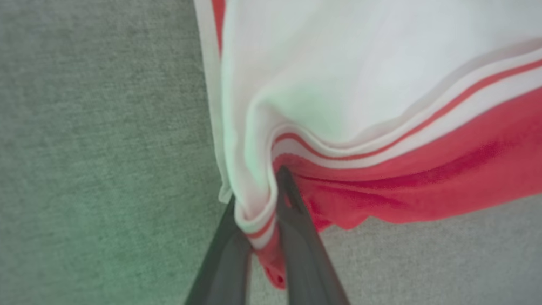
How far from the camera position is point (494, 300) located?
16.4 centimetres

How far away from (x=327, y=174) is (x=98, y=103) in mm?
81

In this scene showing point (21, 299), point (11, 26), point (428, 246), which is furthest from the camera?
point (428, 246)

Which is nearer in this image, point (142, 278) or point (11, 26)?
point (11, 26)

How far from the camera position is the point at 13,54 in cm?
7.5

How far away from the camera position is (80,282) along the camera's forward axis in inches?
4.01

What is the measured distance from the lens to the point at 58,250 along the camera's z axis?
0.314ft

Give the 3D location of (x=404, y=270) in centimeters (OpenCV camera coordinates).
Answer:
(6.6, 5.8, 13.5)

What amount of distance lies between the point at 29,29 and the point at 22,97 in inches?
0.83

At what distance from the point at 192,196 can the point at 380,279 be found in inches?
3.95

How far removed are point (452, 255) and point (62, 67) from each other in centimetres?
18.5

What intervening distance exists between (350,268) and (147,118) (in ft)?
0.355

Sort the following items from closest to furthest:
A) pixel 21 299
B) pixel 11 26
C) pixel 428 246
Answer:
pixel 11 26 < pixel 21 299 < pixel 428 246

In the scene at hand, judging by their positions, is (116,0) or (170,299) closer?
(116,0)

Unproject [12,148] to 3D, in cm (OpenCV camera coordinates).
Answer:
(-8.4, -0.1, 8.3)

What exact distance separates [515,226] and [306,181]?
127 millimetres

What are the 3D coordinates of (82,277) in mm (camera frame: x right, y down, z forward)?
(-71, 47, 101)

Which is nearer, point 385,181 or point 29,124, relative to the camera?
point 29,124

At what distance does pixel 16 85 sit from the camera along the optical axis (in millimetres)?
77

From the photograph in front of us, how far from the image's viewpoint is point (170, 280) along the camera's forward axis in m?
0.108

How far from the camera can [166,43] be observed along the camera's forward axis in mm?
81

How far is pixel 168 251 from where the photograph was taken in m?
0.103

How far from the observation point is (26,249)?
0.094m
